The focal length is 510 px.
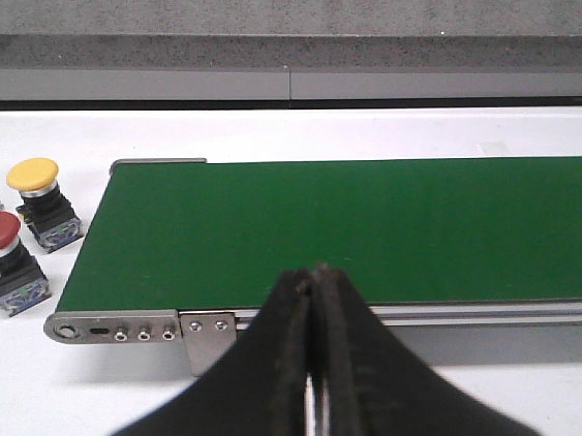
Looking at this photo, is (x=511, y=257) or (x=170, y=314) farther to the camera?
(x=511, y=257)

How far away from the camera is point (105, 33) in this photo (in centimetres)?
55.0

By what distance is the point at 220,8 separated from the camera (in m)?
0.602

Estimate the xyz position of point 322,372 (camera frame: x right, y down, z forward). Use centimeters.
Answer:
(0.6, 3.1, 10.4)

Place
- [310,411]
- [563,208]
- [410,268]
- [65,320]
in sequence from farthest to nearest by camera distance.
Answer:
[563,208] → [410,268] → [65,320] → [310,411]

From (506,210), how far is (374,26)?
288 millimetres

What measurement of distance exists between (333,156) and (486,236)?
22.0cm

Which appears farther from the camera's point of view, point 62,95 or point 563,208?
point 62,95

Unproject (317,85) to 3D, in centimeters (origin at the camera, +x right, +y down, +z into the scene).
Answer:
(3.2, -16.0, 60.0)

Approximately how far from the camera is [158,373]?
0.366 m

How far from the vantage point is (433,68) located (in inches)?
22.82

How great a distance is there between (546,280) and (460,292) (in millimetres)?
59

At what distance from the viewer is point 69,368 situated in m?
0.369

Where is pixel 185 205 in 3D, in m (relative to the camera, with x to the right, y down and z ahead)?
(-0.080, -0.010, 0.390)

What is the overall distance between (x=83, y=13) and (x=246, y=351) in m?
0.614

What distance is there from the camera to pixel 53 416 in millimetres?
345

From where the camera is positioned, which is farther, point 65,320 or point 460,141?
point 460,141

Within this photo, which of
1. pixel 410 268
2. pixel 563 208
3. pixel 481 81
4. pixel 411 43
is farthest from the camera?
pixel 481 81

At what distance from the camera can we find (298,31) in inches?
21.85

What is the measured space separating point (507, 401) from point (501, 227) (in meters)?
0.118

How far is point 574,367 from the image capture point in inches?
14.35

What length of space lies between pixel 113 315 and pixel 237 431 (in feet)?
0.903

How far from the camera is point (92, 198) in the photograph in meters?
0.499
